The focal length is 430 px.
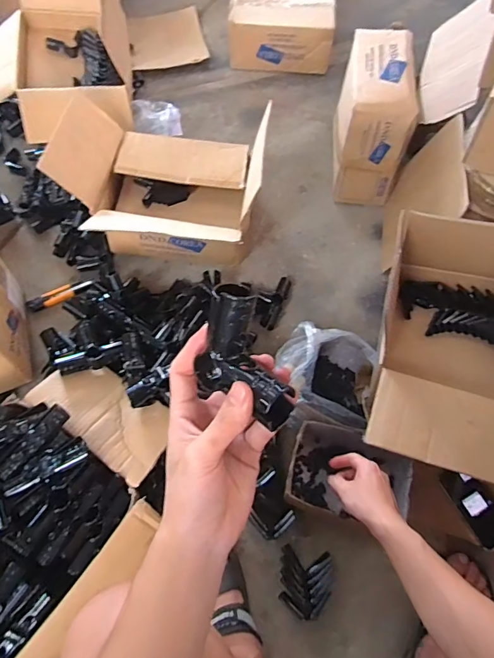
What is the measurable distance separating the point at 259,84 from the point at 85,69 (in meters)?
0.569

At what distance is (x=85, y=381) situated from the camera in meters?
0.789

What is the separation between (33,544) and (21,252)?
2.390 feet

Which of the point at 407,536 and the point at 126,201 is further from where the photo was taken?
the point at 126,201

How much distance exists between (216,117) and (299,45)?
0.353 metres

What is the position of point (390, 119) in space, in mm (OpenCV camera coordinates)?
(312, -458, 936)

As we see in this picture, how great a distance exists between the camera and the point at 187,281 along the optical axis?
3.315ft

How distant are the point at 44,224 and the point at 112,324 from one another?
43.5 cm

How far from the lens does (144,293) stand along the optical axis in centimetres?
94.8

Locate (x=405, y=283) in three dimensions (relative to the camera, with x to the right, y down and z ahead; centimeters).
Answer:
(34.0, -9.7, 91.6)

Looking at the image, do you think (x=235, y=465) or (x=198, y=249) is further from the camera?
(x=198, y=249)

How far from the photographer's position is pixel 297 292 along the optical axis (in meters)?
1.010

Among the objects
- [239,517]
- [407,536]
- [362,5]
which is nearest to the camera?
[239,517]

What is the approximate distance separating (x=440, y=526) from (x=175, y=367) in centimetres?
68.4

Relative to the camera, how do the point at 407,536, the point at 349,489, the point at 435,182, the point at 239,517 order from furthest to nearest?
the point at 435,182
the point at 349,489
the point at 407,536
the point at 239,517

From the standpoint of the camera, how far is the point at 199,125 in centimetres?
132.4

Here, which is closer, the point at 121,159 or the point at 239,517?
the point at 239,517

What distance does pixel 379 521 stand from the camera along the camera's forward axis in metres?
0.571

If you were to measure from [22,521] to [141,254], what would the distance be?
62.6 cm

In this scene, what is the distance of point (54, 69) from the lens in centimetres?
118.9

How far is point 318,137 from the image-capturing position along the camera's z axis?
1.294 meters

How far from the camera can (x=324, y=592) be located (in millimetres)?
727

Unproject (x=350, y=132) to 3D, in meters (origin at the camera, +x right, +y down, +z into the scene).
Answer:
(0.237, -0.447, 0.978)
